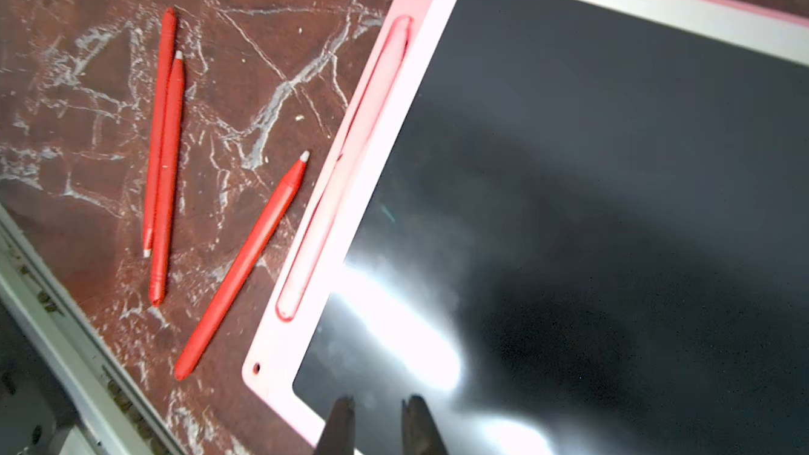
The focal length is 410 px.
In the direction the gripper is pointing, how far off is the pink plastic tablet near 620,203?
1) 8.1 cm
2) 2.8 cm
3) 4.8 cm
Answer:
3) 4.8 cm
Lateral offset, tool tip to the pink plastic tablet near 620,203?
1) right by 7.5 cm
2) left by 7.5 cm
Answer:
1) right by 7.5 cm
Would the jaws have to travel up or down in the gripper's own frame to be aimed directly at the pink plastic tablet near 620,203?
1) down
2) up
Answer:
2) up
